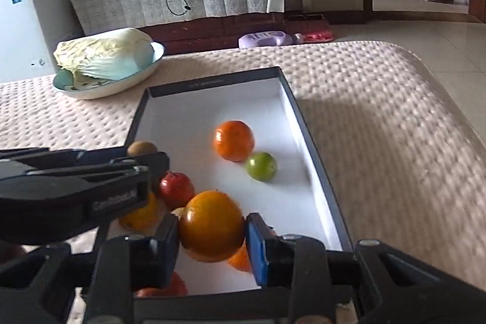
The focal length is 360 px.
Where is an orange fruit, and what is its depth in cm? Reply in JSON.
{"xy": [210, 226], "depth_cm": 12.5}
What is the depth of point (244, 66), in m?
0.556
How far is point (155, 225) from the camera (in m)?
0.295
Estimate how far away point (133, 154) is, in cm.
24.5
